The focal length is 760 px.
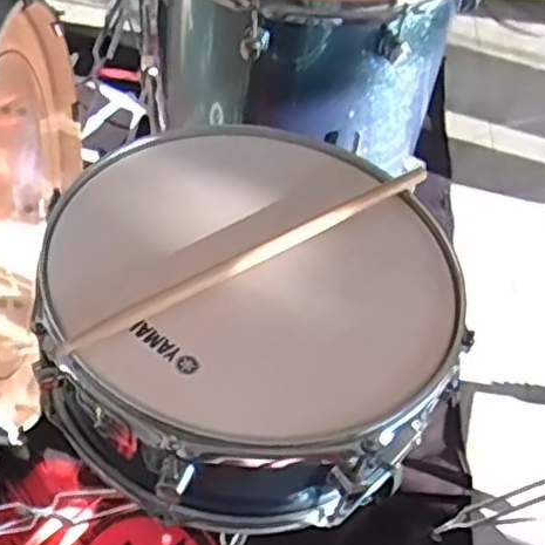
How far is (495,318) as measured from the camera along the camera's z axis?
172.1cm

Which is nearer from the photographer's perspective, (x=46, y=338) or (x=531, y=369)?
(x=46, y=338)

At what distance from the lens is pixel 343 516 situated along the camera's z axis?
0.647 metres

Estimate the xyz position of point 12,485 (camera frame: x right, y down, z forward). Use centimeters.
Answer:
(-34.9, 28.6, 100.1)

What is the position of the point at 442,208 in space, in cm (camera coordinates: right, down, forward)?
(33.7, -12.7, 153.8)

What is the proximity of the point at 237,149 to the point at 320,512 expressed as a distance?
0.343 meters

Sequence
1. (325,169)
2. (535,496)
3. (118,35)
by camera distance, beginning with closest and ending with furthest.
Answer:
1. (325,169)
2. (535,496)
3. (118,35)

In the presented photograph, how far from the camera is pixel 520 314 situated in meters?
1.677

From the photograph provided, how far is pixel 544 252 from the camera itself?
1.553 metres

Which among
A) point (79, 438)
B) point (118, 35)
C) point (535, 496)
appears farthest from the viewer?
point (118, 35)

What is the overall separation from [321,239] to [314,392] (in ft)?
0.482

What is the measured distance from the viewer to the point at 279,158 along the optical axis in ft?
2.467

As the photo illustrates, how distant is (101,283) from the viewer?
647 millimetres

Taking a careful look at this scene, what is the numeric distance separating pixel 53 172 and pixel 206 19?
0.420 meters

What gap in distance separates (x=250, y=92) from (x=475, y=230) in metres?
0.733

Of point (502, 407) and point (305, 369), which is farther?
point (502, 407)

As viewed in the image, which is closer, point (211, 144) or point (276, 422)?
point (276, 422)

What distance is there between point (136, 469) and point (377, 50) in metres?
0.548

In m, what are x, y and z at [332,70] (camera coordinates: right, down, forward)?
(0.075, -0.253, 0.981)

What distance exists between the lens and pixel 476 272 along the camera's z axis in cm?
167.5

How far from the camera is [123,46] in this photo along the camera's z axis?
149.3 centimetres

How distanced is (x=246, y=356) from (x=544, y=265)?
113.9cm

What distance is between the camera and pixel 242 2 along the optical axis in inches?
33.18
